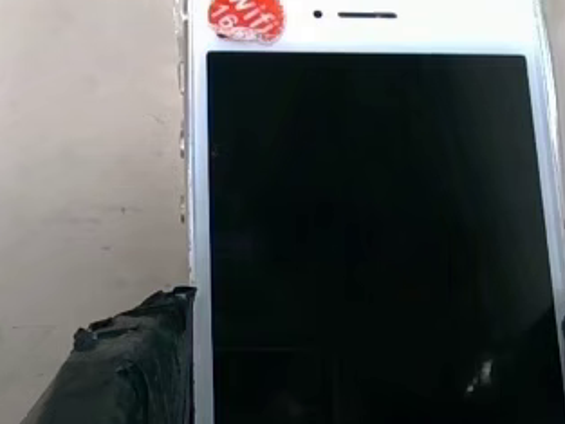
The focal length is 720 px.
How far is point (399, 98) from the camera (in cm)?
10.9
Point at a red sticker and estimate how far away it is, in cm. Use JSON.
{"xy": [246, 11], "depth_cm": 10.8}
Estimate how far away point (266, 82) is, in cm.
10.6
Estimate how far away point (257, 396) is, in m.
0.095
